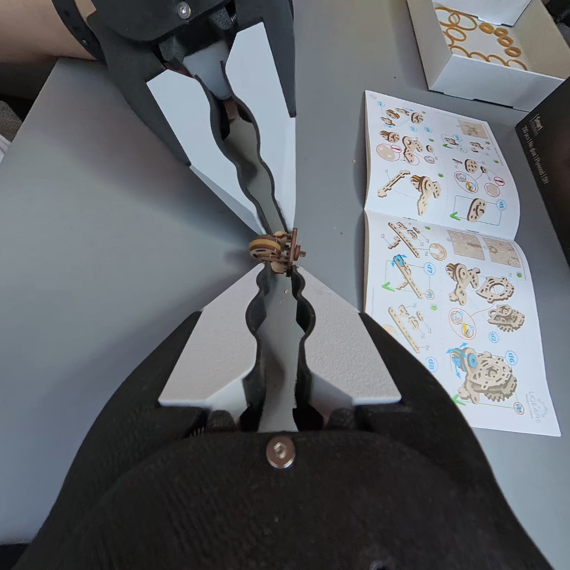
Prompt: Guess how far the surface at (41, 245) is from the lens. (Unit: centimeters) Return JSON.
Response: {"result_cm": 15.2}

Prompt: Compute the norm of the vector from the surface at (527, 197) to the surface at (70, 104). (Unit: centimeters) Return JSON.
Response: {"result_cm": 41.9}

Prompt: What depth does the camera see the surface at (280, 323) at? (Unit: centimeters) Return JSON.
Response: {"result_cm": 16.0}

Prompt: What depth would a depth sensor at the camera report for the surface at (525, 529)? (Unit: centimeters) Return JSON.
Response: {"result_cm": 14.2}

Prompt: Depth-wise, which is further back, the surface at (501, 23) or the surface at (70, 104)? Return JSON.
Response: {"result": "surface at (501, 23)"}

Prompt: Please give distance of the surface at (280, 323) from the surface at (41, 245). (Unit: centimeters) Return JSON.
Response: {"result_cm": 16.0}

